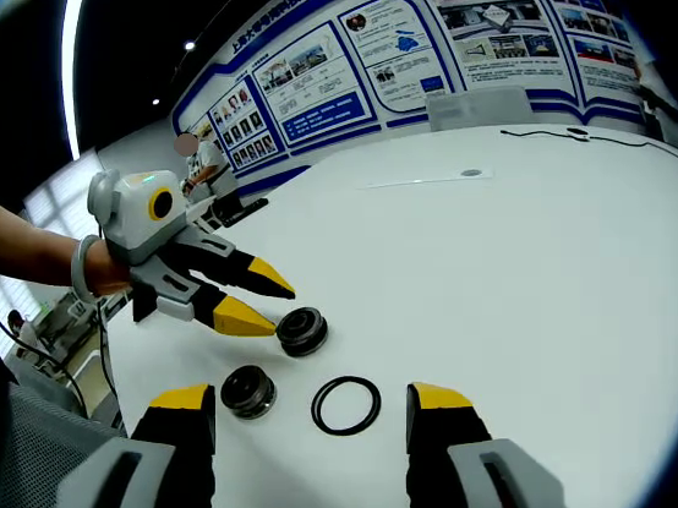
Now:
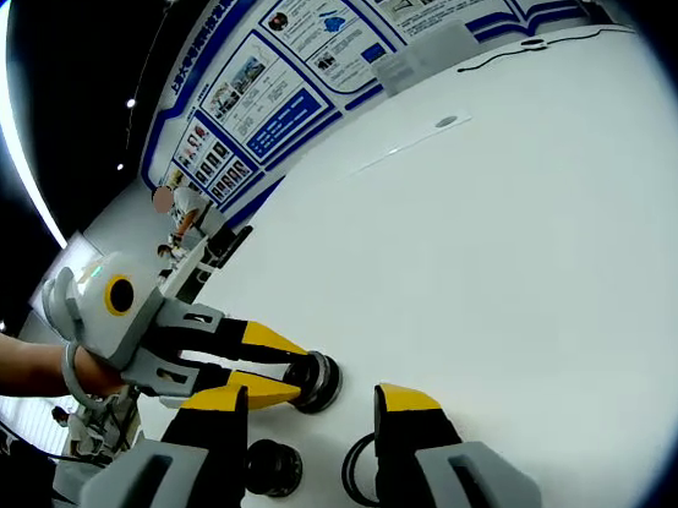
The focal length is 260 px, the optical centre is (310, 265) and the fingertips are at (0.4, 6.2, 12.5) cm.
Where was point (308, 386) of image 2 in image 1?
[298, 331]
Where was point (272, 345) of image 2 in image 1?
[271, 278]
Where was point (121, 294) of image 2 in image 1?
[163, 203]
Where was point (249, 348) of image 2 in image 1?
[251, 275]
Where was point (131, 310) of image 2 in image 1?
[164, 219]
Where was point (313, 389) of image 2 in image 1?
[303, 335]
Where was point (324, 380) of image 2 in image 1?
[315, 331]
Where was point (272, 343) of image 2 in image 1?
[272, 276]
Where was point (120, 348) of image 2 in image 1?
[143, 245]
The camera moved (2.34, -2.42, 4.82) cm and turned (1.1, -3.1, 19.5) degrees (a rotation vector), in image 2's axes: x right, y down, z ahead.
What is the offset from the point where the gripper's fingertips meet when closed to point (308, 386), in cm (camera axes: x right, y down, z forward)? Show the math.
In image 1: (298, 331)
Lens distortion: too large to triangulate
Depth ≈ 15.3 cm
Right of the camera ≈ -0.1 cm
Down from the camera ≈ 7.7 cm
Offset = (right, down, depth) − fingertips = (-0.1, 7.7, 15.3) − (0.4, 6.2, 12.5) = (-0.5, 1.5, 2.8) cm
Between the fingers? no
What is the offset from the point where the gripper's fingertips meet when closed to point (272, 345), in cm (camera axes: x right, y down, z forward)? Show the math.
In image 1: (271, 278)
Lens distortion: too large to triangulate
Depth ≈ 16.7 cm
Right of the camera ≈ -2.6 cm
Down from the camera ≈ 5.4 cm
Offset = (right, down, depth) − fingertips = (-2.6, 5.4, 16.7) − (0.4, 6.2, 12.5) = (-3.0, -0.8, 4.2) cm
Between the fingers? no
